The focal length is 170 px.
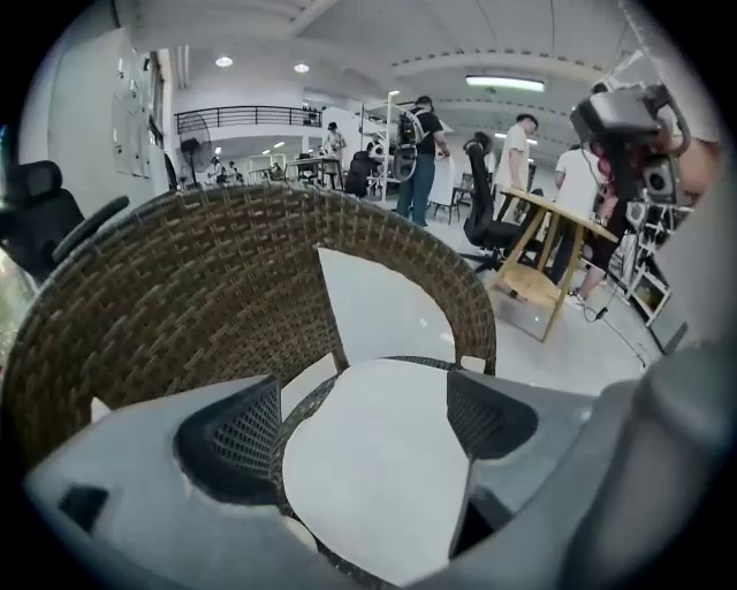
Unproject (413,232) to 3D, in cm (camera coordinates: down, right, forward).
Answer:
(-8.4, 6.8, 24.5)

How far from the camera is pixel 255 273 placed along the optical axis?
17.4 cm

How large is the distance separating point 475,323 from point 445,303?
6.2cm

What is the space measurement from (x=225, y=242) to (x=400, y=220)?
22.0 cm

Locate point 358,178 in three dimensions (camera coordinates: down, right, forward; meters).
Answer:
(-1.711, -0.142, 2.412)

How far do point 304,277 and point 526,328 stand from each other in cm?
129.1

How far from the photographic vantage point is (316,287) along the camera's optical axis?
0.229 m

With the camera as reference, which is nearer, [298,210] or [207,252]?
[207,252]

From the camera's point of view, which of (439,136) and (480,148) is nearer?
(480,148)

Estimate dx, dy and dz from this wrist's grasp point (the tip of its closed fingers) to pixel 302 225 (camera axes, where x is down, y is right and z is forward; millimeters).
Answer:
(-130, -87, 86)

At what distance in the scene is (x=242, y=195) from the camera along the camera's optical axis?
0.146 m

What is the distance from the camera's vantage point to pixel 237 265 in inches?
6.27

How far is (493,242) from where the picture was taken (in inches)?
42.26

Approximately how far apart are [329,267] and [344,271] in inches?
5.41

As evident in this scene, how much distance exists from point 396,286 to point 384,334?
445mm

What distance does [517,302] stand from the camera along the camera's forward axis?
1067 mm

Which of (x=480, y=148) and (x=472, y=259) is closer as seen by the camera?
(x=480, y=148)

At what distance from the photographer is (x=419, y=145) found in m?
1.628

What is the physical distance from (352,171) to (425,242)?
9.265ft

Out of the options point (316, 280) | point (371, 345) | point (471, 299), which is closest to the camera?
point (316, 280)

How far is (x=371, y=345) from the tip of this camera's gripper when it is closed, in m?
0.723

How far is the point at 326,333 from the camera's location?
26.0cm

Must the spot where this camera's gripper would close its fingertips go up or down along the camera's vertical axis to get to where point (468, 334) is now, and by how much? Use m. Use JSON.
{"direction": "down", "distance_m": 0.029}

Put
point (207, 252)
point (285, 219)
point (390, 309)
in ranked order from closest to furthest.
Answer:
point (207, 252)
point (285, 219)
point (390, 309)

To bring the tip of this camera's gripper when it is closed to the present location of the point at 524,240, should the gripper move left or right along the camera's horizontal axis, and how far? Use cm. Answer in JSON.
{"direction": "right", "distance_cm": 83.2}

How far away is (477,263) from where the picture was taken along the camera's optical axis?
1496mm

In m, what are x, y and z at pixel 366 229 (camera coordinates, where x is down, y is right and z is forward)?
(-0.081, -0.002, 0.232)
